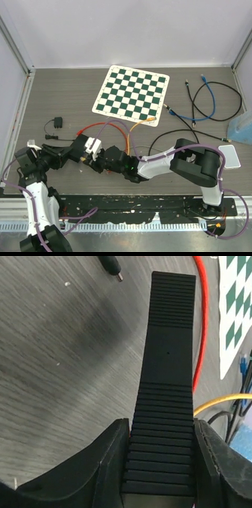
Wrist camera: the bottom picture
Prompt: Answer this for the image: the surface at (215, 276) closer to the camera than the surface at (16, 475)?
Response: No.

Prompt: What's the camera's distance to the surface at (123, 424)?
Response: Approximately 12.9 centimetres.

Prompt: As seen in the photo, which lies farther from the camera: the surface at (79, 285) or the surface at (92, 364)?
Response: The surface at (92, 364).

Prompt: Camera-to-surface at (115, 360) range?
Response: Approximately 24.4 centimetres.

Prompt: What distance separates the surface at (16, 475) from the surface at (215, 276)?
Response: Approximately 29.3 centimetres.

Prompt: distance from the surface at (92, 364) to the surface at (143, 307)?
Response: Approximately 6.6 centimetres.

